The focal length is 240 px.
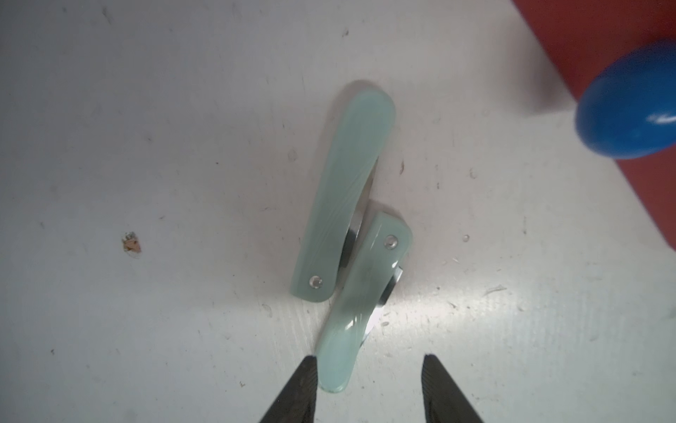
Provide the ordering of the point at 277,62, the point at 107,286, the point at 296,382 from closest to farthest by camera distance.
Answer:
the point at 296,382
the point at 277,62
the point at 107,286

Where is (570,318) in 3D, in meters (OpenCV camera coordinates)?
(0.116, 0.048, 0.124)

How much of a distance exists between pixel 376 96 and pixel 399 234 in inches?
2.24

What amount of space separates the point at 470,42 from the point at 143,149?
0.157 m

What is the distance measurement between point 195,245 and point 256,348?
0.062m

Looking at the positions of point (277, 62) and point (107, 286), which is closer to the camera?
point (277, 62)

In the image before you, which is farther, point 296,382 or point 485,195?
point 485,195

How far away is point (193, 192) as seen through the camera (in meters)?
0.117

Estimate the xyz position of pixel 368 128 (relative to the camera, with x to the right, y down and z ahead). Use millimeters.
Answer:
(8, -37, 101)

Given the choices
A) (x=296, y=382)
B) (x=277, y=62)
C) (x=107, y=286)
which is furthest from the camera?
(x=107, y=286)

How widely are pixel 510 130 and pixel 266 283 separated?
0.450 feet

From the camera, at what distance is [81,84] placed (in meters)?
0.109

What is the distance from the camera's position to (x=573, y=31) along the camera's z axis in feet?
0.316

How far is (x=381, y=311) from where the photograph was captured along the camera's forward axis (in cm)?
12.6

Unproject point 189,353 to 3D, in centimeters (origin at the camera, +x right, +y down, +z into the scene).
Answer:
(-9.1, 7.0, 13.3)

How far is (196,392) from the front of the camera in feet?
0.452

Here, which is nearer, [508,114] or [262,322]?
[508,114]

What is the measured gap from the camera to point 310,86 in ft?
0.349

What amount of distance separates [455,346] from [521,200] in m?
0.079

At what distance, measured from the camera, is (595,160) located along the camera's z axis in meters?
0.109

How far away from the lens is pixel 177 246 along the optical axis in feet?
0.400

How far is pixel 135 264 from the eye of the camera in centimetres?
12.4

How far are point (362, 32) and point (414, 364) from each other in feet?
0.513
